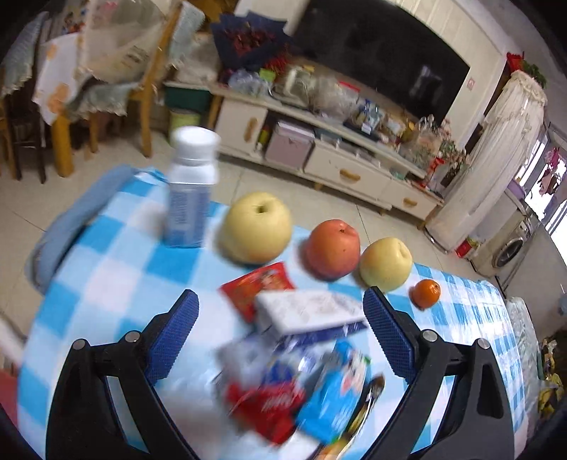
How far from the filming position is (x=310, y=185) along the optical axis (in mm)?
1393

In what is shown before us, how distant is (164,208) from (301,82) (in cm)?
114.8

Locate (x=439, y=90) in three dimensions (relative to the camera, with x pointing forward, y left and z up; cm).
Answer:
(99.3, -115.2, 101.5)

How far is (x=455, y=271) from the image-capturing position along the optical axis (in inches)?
54.62

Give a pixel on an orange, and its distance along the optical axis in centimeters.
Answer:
(425,293), 29.3 centimeters

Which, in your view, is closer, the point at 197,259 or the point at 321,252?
the point at 197,259

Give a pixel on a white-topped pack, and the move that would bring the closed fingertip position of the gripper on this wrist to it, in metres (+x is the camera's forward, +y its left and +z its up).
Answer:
(308,311), offset (0.051, -0.025, -0.036)

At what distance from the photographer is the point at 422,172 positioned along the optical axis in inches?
48.53

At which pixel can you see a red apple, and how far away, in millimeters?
[333,248], 253 millimeters

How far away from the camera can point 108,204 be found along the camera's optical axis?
0.236m

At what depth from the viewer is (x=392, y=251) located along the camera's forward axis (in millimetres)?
267

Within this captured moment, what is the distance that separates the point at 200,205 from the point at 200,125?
3.937 ft

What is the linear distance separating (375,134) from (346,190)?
16.68 inches

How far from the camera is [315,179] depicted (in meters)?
1.277

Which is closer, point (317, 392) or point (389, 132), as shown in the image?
point (317, 392)

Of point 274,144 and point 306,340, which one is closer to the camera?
point 306,340

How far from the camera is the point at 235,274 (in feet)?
0.796

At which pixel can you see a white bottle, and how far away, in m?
[191, 195], 0.186 m

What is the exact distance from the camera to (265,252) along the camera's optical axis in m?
0.235

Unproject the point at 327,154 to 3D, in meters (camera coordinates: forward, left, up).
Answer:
(1.166, -0.272, 0.438)

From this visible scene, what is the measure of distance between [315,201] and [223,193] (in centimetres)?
54.7

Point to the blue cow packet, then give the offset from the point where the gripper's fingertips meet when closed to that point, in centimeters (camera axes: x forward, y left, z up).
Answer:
[340,393], offset (1.1, -5.2, -10.3)
